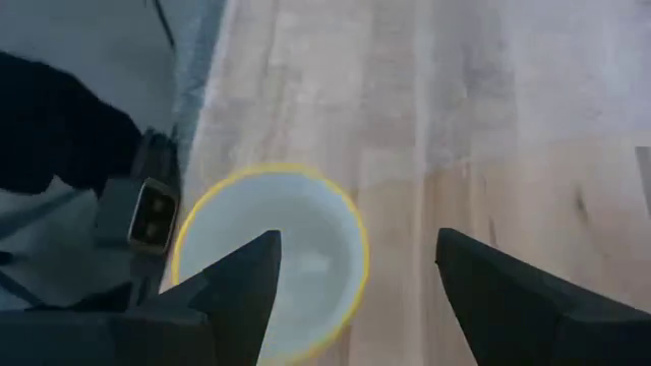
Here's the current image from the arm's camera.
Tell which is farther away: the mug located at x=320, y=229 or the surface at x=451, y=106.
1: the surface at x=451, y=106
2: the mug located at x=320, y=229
1
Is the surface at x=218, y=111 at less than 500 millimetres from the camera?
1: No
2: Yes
2
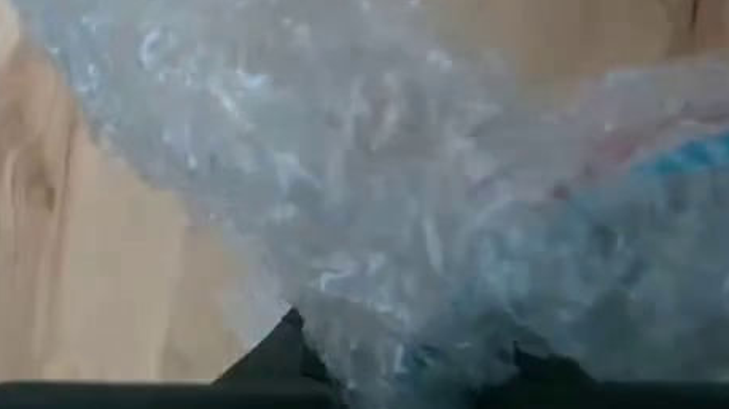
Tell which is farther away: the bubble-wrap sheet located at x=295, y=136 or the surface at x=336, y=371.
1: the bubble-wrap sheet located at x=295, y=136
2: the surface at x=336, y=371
1
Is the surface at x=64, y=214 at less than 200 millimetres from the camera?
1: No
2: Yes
2
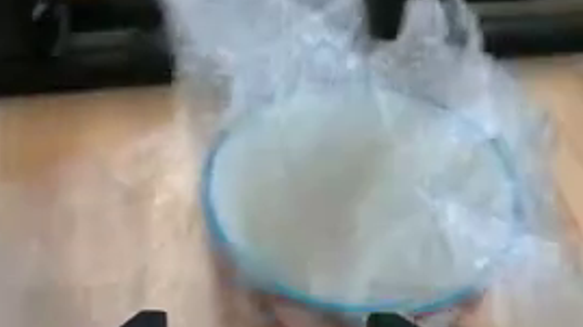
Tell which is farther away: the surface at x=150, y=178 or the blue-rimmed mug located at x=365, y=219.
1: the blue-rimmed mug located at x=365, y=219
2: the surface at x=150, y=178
2
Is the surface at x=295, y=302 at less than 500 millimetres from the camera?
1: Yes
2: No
1
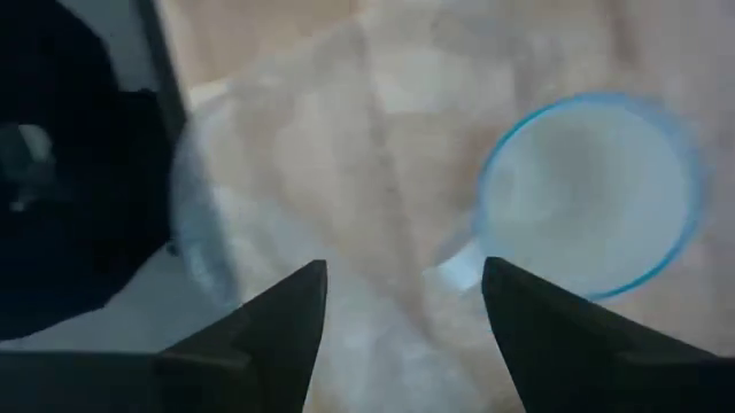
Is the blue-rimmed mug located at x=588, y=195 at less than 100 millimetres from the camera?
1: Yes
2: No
2
